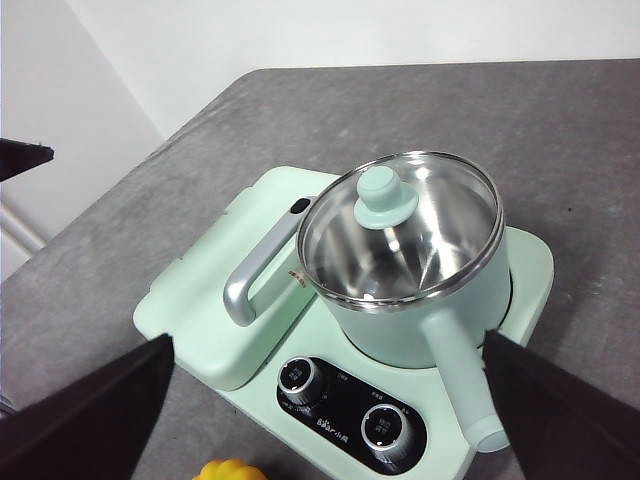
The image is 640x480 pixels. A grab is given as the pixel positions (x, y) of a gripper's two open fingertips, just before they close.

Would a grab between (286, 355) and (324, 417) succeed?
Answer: Yes

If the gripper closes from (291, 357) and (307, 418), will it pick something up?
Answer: Yes

